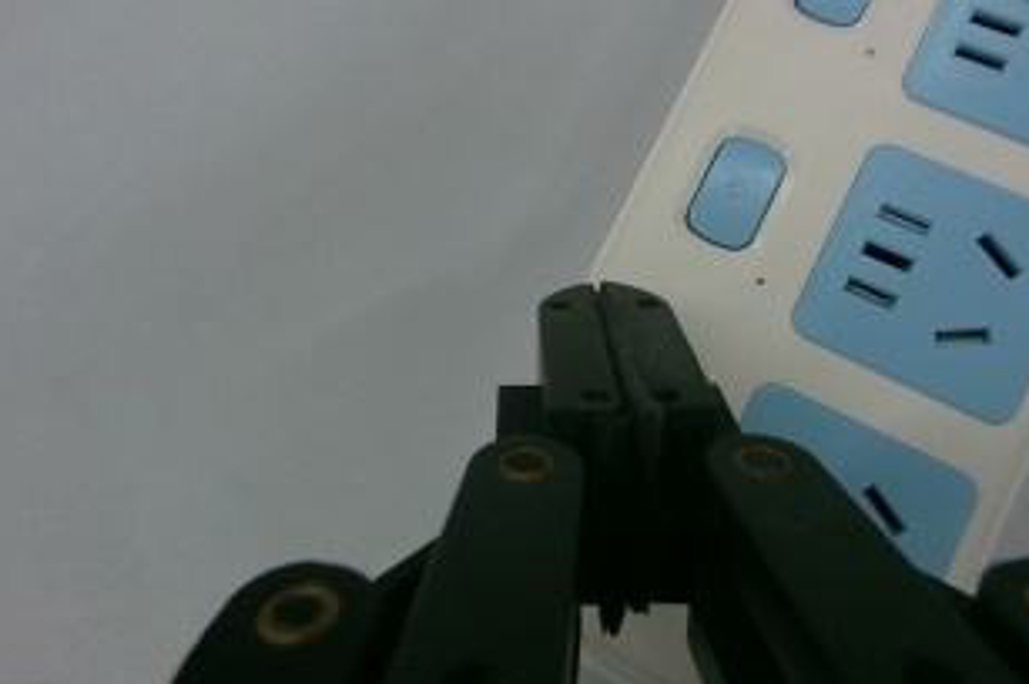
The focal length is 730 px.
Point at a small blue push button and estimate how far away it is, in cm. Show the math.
Pixel: (735, 192)
Edges: (709, 243), (762, 142)
Apparent span = √((762 − 709)² + (243 − 142)²) = 114 px
Real span ≈ 1.9 cm
Depth = focal length × real span / apparent span = 730 × 1.9 / 114 = 12.2 cm
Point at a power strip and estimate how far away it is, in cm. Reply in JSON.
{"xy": [903, 209], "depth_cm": 11.4}
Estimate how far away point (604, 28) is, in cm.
16.1
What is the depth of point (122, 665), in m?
0.154
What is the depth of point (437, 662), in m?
0.049
